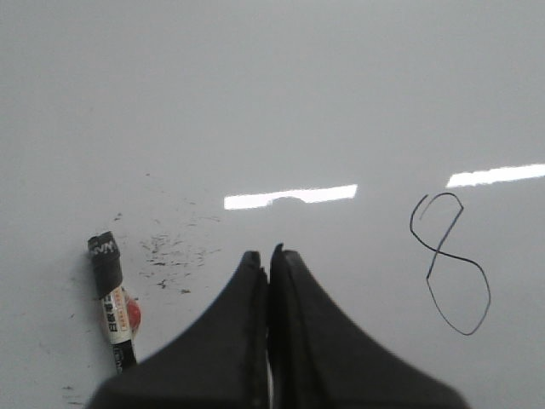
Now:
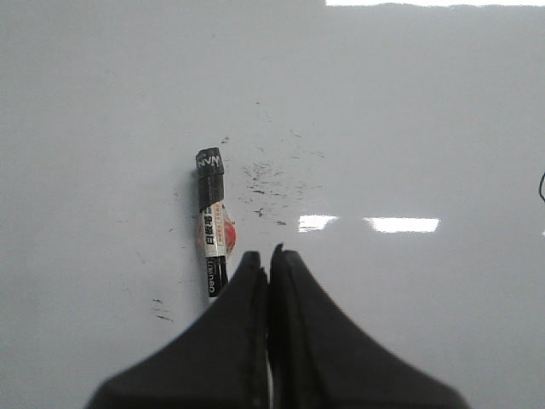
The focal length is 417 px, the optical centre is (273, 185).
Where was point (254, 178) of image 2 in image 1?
[153, 251]
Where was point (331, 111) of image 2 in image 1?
[222, 175]
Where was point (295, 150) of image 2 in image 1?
[192, 217]
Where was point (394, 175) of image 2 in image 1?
[286, 230]
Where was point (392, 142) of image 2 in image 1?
[282, 199]
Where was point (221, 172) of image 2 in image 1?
[117, 256]
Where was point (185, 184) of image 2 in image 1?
[81, 267]
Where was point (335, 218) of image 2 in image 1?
hidden
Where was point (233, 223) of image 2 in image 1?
[136, 299]
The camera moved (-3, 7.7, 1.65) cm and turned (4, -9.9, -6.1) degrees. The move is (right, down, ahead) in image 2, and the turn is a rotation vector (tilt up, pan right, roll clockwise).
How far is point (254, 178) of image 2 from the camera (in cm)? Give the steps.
In image 1: (153, 251)
Lens distortion: small
Corrected for the turn = (153, 251) rotated by (-4, 9.9, 6.1) degrees = (219, 269)
Shift in y = 269 - 178 = 91 px
Pixels from centre = 269 - 185 = 84 px
Depth = (focal length × move down - pixels from centre × move ahead) / shift = (417 × 7.7 - 84 × 1.65) / 91 = (3210.9 - 138.6) / 91 = 3072.3 / 91 = 33.8 cm
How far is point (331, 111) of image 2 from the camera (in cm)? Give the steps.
In image 1: (222, 175)
Lens distortion: small
Corrected for the turn = (222, 175) rotated by (-4, 9.9, 6.1) degrees = (294, 203)
Shift in y = 203 - 111 = 92 px
Pixels from centre = 203 - 185 = 18 px
Depth = (focal length × move down - pixels from centre × move ahead) / shift = (417 × 7.7 - 18 × 1.65) / 92 = (3210.9 - 29.7) / 92 = 3181.2 / 92 = 34.6 cm
